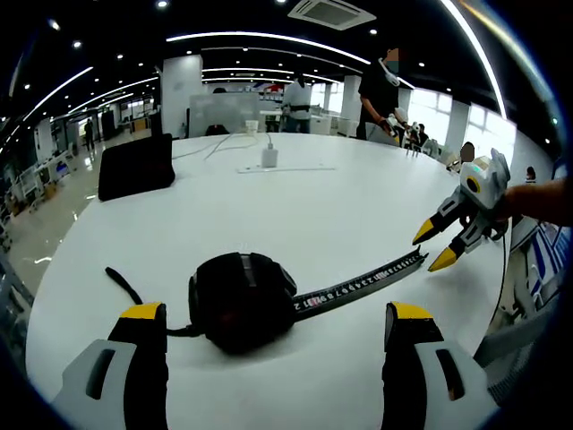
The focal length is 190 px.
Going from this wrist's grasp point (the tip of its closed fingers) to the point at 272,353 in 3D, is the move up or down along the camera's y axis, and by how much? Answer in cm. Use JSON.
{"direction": "down", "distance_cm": 7.1}

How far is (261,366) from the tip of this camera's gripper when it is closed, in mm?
85

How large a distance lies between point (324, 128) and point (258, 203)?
3691 mm

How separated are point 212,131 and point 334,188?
34.76 inches

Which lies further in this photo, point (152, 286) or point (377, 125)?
point (377, 125)

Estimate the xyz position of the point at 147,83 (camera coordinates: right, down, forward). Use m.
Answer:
(-3.754, -3.767, 3.210)

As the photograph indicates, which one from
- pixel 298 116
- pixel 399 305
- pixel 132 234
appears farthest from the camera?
pixel 298 116

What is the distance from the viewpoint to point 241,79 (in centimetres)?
504.0

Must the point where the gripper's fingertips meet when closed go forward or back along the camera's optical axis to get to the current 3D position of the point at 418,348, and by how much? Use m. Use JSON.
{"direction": "back", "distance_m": 0.066}

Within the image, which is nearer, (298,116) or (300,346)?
(300,346)

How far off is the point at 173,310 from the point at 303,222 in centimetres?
24.3

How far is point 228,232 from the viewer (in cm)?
29.0

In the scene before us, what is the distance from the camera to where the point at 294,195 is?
0.407 meters

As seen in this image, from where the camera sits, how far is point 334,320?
0.182m

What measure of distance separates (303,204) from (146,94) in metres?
5.881

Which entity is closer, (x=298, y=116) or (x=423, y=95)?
(x=298, y=116)

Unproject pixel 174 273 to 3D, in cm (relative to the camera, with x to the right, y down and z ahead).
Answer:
(-14.2, 7.2, 21.3)

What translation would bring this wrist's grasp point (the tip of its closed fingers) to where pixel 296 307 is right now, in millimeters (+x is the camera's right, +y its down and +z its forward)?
(12, 34, 67)

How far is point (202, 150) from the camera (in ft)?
2.260

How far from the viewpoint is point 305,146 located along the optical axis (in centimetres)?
82.0

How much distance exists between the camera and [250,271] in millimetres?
125

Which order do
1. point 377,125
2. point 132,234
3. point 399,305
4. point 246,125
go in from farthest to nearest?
point 377,125 > point 246,125 > point 132,234 > point 399,305

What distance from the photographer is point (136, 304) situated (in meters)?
0.158

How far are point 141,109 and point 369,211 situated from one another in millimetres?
5923

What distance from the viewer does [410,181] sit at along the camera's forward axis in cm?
60.4

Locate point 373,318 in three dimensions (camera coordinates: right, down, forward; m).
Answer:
(0.107, 0.116, 0.181)

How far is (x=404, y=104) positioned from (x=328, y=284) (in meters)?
7.173
